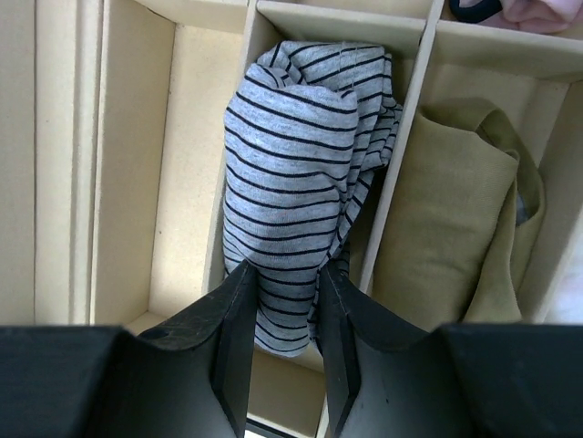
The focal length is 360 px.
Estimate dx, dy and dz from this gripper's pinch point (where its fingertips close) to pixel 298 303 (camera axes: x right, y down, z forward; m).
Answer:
(0.006, 0.013, -0.014)

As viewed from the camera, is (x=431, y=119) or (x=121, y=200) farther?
(x=121, y=200)

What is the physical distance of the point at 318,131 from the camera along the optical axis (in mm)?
117

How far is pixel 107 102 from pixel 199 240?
0.08m

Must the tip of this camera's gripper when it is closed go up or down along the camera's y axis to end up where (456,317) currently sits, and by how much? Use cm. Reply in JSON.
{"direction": "down", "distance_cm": 1.9}

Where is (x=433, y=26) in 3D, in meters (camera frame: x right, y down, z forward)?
(0.044, -0.059, 0.109)

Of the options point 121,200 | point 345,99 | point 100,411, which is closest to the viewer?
point 100,411

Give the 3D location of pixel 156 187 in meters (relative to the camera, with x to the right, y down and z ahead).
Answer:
(-0.073, -0.016, 0.195)

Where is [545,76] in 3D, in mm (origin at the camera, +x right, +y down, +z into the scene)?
(96, -53, 134)

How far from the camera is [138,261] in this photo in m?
0.20

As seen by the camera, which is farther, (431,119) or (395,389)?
(431,119)

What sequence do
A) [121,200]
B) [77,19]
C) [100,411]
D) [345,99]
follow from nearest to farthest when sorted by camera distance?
1. [100,411]
2. [345,99]
3. [77,19]
4. [121,200]

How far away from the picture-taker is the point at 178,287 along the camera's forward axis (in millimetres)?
209

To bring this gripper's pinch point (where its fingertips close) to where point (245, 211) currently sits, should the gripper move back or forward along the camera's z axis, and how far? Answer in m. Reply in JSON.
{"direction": "back", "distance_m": 0.022}

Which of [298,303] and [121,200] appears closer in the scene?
[298,303]

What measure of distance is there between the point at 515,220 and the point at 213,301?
10.6 cm

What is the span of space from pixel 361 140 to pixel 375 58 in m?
0.03

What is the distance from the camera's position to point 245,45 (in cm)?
12.4

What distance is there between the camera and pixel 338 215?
130mm

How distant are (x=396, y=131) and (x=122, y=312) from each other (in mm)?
168

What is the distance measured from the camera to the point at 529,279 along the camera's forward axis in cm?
12.9

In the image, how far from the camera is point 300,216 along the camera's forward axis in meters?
0.12

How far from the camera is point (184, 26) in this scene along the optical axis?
6.86 inches

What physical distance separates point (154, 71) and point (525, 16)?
15.5 centimetres

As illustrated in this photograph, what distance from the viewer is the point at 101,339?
33mm

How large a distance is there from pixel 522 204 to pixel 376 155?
59 millimetres

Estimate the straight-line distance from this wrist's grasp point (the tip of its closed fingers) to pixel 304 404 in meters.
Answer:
0.07
